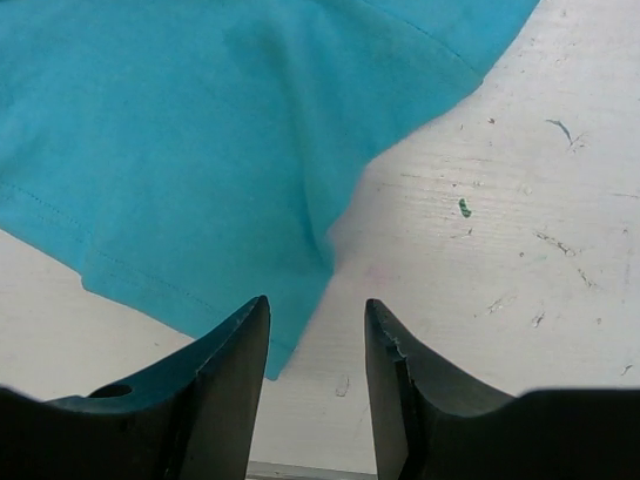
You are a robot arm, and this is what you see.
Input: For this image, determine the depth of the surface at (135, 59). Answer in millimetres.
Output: It's about 170 mm away.
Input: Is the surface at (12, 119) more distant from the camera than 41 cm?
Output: no
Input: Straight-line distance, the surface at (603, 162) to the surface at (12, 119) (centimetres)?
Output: Looks like 22.7 cm.
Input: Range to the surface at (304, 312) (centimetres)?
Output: It's 20.6 cm away.
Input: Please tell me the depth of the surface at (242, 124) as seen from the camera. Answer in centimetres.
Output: Close to 17.7 cm.
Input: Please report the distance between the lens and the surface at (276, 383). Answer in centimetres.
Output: Its depth is about 22.3 cm.
